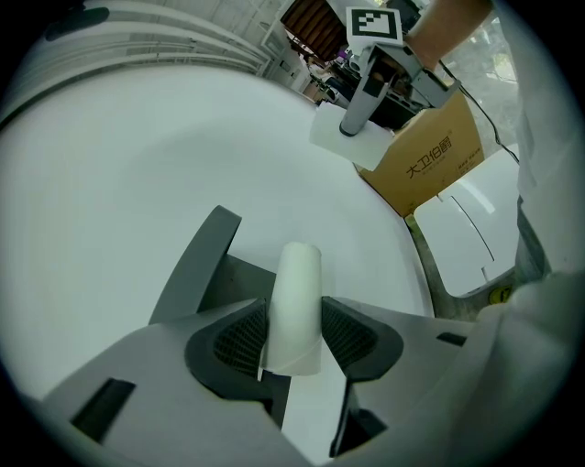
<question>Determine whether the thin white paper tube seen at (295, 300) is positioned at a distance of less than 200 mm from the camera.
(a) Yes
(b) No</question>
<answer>(a)</answer>
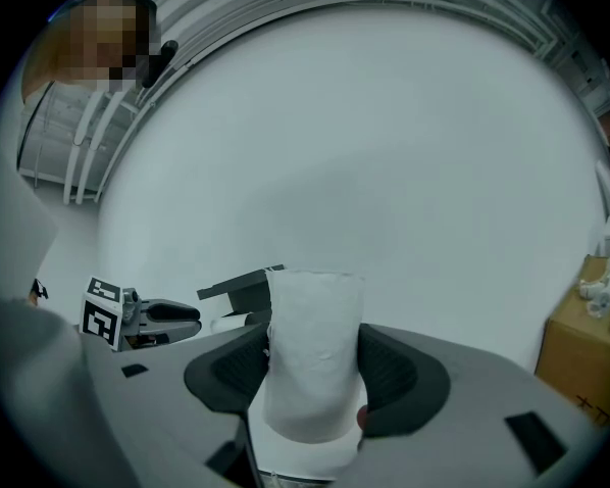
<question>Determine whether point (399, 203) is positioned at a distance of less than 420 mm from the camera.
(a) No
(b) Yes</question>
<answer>(b)</answer>
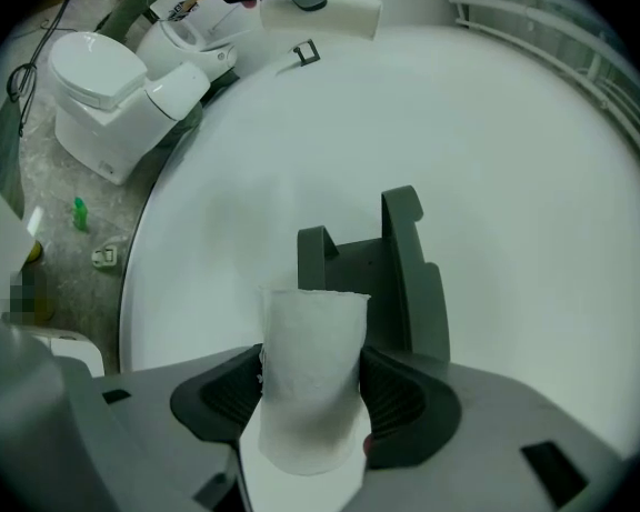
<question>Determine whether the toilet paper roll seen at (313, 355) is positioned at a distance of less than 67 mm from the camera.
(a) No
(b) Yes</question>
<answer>(a)</answer>
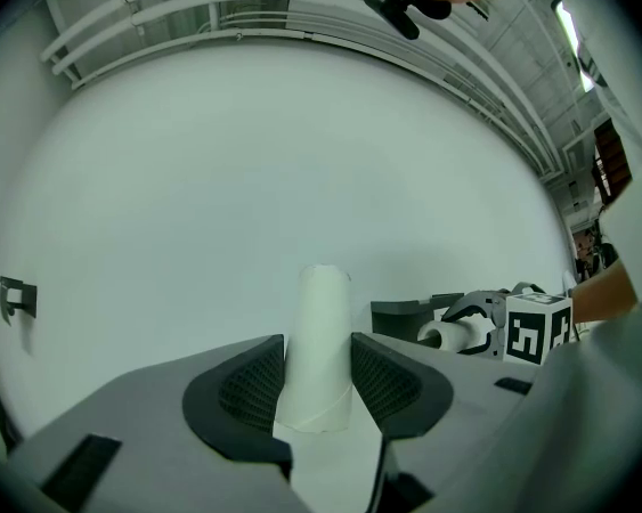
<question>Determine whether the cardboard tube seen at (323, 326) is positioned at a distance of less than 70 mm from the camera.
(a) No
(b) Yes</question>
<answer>(a)</answer>
